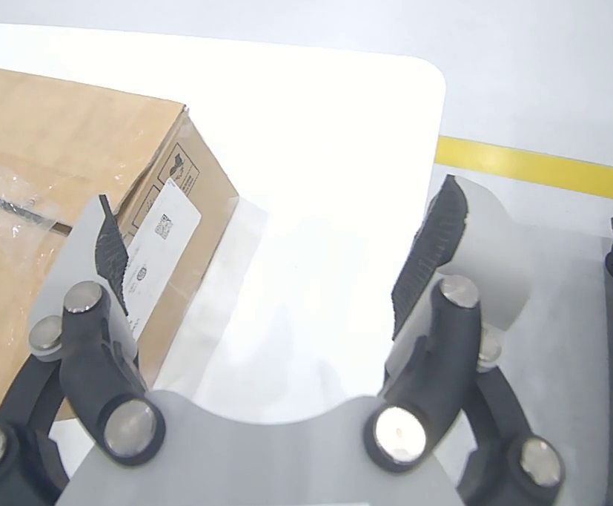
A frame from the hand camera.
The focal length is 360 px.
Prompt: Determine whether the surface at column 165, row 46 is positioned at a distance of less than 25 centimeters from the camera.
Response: nope

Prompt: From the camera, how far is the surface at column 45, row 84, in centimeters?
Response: 28.7 centimeters

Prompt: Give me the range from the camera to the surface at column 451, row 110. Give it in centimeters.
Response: 113.0 centimeters

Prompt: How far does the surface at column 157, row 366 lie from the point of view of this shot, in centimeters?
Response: 36.1 centimeters

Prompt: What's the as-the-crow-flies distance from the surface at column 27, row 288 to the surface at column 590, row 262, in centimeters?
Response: 117.8 centimeters

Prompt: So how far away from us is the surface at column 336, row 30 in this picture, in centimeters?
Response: 128.4 centimeters

